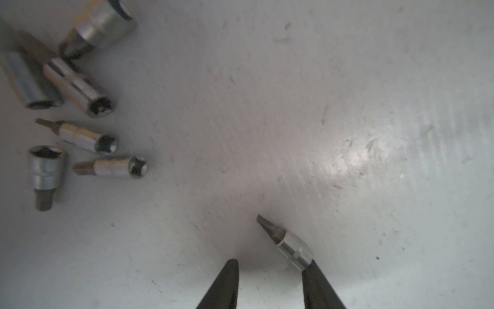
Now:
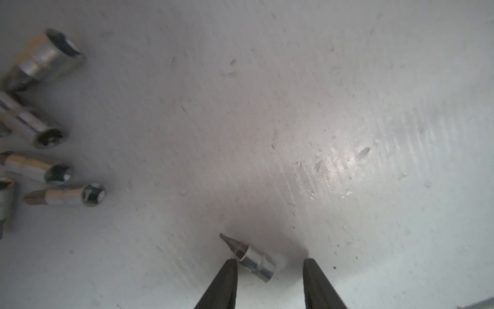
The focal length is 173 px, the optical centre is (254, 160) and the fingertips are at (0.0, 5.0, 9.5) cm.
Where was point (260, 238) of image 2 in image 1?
[300, 222]
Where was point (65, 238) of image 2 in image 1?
[108, 211]
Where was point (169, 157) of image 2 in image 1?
[213, 131]
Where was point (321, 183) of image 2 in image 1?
[372, 164]
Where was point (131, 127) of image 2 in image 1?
[176, 98]
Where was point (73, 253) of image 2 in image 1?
[114, 226]
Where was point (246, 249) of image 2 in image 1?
[283, 234]
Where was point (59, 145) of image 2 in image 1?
[107, 115]
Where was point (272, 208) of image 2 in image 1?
[316, 190]
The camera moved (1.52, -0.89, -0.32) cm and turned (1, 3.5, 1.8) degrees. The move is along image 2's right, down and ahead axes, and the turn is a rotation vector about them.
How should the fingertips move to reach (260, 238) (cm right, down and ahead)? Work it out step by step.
In image 1: (300, 222)
Lens distortion: small
Without the rotation = (300, 222) rotated by (-1, -3.5, -1.8) degrees = (291, 223)
Parallax in x = 291 - 260 = 31 px
Pixels from centre = 291 - 254 = 37 px
Depth = (focal length * move right - pixels from centre * move ahead) / parallax = (173 * 1.52 - 37 * (-0.32)) / 31 = (262.96 - (-11.84)) / 31 = 274.8 / 31 = 8.9 cm
Right of the camera: about 0.3 cm
Down from the camera: about 3.8 cm
From the fingertips = (right, down, depth) - fingertips = (0.3, 3.8, 8.9) - (0.0, 5.0, 9.5) = (0.3, -1.2, -0.6) cm
Between the fingers? maybe
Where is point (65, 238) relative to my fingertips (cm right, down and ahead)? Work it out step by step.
In image 1: (108, 211)
Lens distortion: small
Without the rotation = (108, 211) rotated by (-1, -3.5, -1.8) degrees = (90, 222)
Parallax in x = 90 - 65 = 25 px
Pixels from centre = 90 - 254 = -164 px
Depth = (focal length * move right - pixels from centre * move ahead) / parallax = (173 * 1.52 - (-164) * (-0.32)) / 25 = (262.96 - 52.48) / 25 = 210.48 / 25 = 8.4 cm
Right of the camera: about -9.3 cm
Down from the camera: about 3.6 cm
From the fingertips = (right, down, depth) - fingertips = (-9.3, 3.6, 8.4) - (0.0, 5.0, 9.5) = (-9.3, -1.4, -1.1) cm
Between the fingers? no
